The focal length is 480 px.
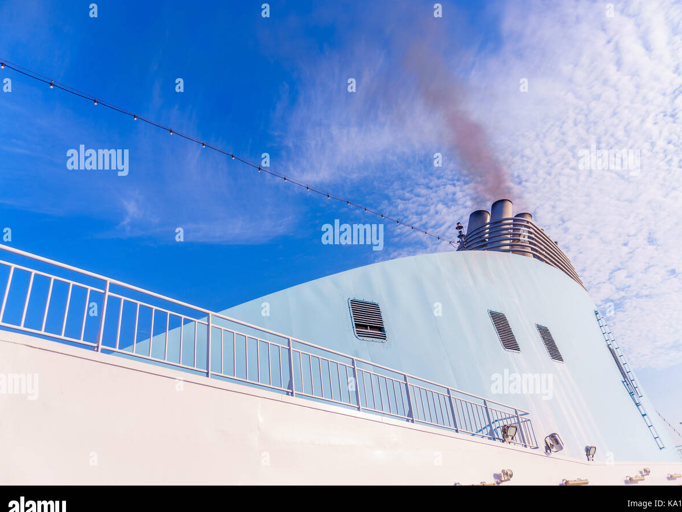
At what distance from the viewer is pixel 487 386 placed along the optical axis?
1206cm

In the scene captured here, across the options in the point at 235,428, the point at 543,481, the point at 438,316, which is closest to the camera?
the point at 235,428

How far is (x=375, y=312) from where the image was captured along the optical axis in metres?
12.1

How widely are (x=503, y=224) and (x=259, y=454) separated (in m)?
17.4

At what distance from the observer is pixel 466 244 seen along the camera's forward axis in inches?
844

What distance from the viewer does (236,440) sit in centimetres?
495

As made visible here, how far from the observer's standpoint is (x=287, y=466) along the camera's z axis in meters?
5.31

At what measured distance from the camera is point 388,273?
42.6 ft

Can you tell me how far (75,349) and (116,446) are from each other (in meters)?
0.89

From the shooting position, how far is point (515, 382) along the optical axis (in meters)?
12.7

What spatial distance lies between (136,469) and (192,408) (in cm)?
76

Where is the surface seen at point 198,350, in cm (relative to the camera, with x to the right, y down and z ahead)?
(-353, 237, 1193)

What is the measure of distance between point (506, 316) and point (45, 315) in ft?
42.9

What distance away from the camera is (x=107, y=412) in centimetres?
407

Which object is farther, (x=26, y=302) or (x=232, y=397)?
(x=232, y=397)

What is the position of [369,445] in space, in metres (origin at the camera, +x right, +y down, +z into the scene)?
(0.40, 2.57, 6.40)

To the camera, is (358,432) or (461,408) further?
(461,408)

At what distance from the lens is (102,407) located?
4050 millimetres

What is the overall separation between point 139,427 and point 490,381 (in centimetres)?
996

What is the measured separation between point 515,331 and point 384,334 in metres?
4.93

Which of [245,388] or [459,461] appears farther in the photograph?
[459,461]

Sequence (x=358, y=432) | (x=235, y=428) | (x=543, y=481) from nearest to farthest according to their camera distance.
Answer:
(x=235, y=428) < (x=358, y=432) < (x=543, y=481)

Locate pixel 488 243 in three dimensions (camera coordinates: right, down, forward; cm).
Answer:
(634, -53, 2031)
